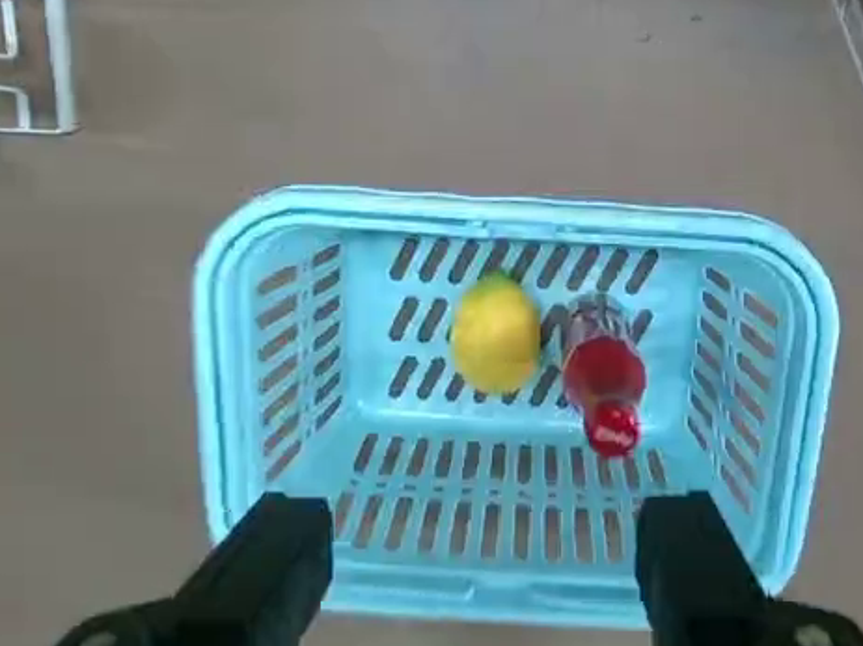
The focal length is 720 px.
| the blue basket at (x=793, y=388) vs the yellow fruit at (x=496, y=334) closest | the blue basket |
